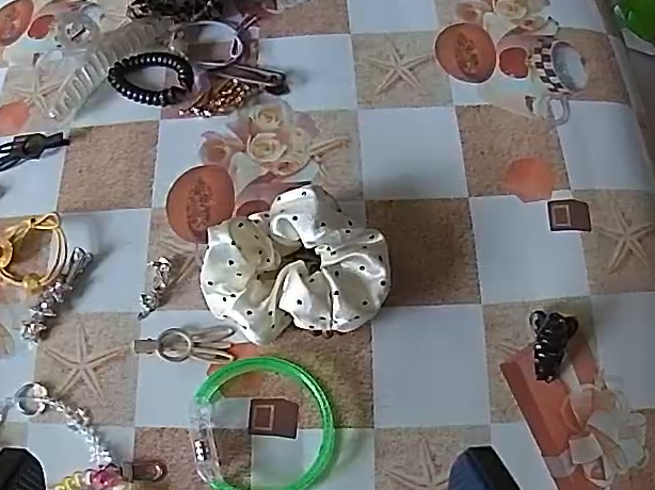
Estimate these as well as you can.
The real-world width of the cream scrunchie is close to 94 mm.
